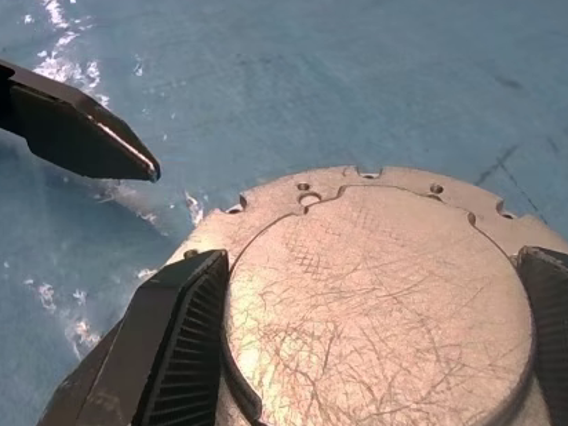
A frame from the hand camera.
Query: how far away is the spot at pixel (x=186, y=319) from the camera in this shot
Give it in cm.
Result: 8.3
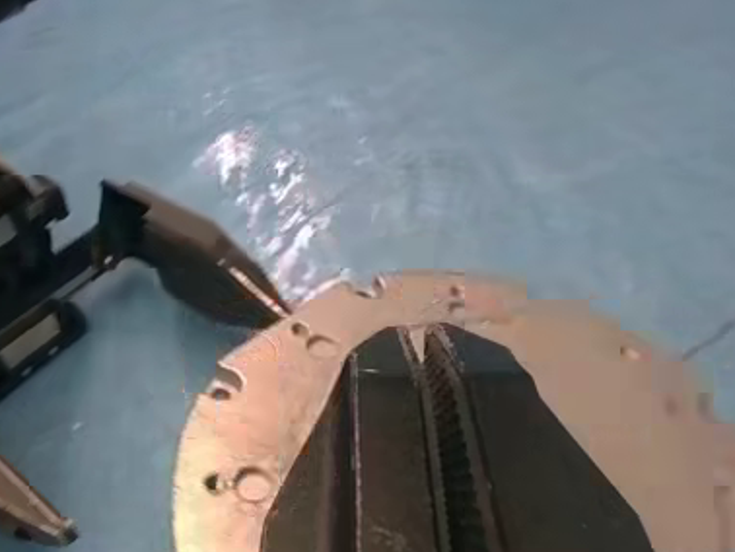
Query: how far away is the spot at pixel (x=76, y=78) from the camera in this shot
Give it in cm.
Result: 38.9
